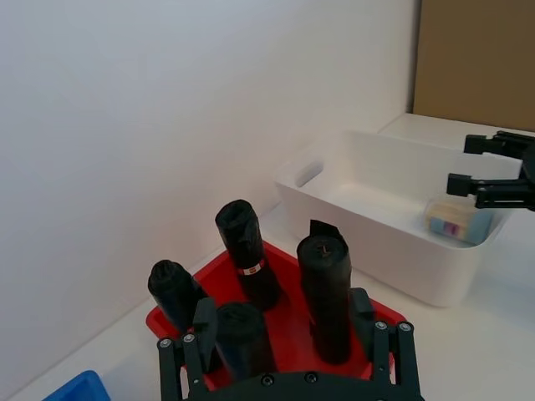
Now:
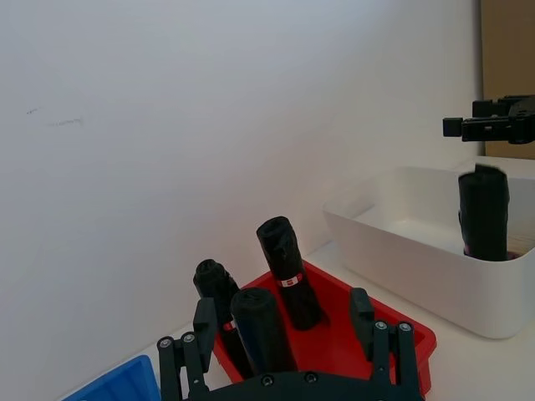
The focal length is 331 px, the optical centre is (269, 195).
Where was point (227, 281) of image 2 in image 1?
[191, 286]
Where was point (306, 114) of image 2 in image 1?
[254, 70]
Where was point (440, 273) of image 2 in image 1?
[402, 253]
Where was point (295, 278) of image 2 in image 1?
[258, 265]
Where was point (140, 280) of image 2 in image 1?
[68, 276]
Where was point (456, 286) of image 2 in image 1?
[415, 265]
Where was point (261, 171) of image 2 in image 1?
[205, 138]
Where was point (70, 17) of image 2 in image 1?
out of view
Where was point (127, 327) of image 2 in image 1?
[56, 329]
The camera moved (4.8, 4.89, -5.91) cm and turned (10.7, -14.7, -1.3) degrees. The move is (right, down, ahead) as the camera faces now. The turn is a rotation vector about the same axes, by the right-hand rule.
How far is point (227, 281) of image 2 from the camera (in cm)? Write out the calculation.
Same point in image 1: (191, 286)
Lens distortion: small
With the camera's turn undone = (191, 286) rotated by (-10.7, 14.7, 1.3) degrees = (272, 352)
Shift in y = 352 − 281 = 71 px
Pixels from centre = 352 − 195 = 157 px
Depth = (focal length × move down − pixels from centre × move ahead) / shift = (331 × 4.89 − 157 × (-5.91)) / 71 = (1618.59 − (-927.87)) / 71 = 2546.46 / 71 = 35.9 cm
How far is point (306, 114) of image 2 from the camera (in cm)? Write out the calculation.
Same point in image 1: (254, 70)
Lens distortion: small
With the camera's turn undone = (254, 70) rotated by (-10.7, 14.7, 1.3) degrees = (341, 136)
Shift in x = 341 − 306 = 35 px
Pixels from centre = 341 − 269 = 72 px
Depth = (focal length × move right − pixels from centre × move ahead) / shift = (331 × 4.8 − 72 × (-5.91)) / 35 = (1588.8 − (-425.52)) / 35 = 2014.32 / 35 = 57.6 cm
